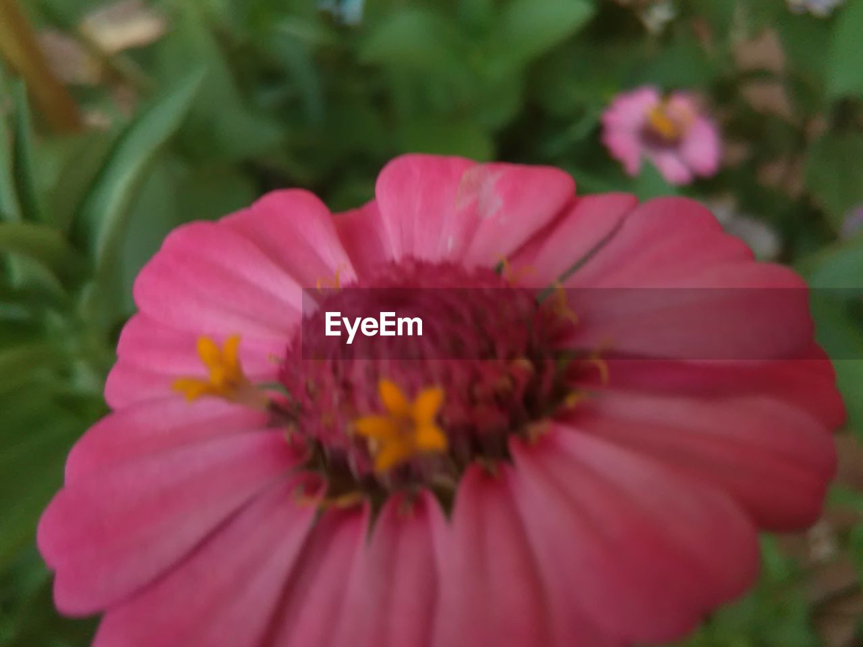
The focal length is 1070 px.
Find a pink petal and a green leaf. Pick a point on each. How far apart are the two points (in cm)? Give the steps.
Pink petal: at (727, 449), depth ≈ 9.1 cm
Green leaf: at (129, 171), depth ≈ 14.7 cm
Offset in the image plane ≈ 7.4 cm
Depth offset = 14.7 − 9.1 = 5.6 cm
Total distance = √(offset in the image plane² + depth offset²) = √(7.4² + 5.6²) = 9.3 cm
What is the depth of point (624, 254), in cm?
11.0
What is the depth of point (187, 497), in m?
0.098
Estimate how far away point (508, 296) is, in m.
0.107
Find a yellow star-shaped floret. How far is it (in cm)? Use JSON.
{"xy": [403, 426], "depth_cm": 9.4}
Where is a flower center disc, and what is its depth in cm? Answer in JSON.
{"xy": [445, 359], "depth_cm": 10.0}
